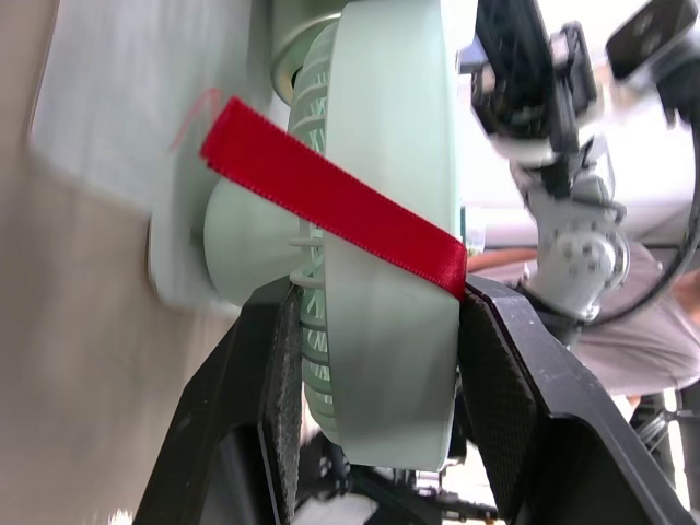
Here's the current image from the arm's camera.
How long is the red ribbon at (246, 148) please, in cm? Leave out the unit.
5.0
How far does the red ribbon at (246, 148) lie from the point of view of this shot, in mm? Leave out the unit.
62
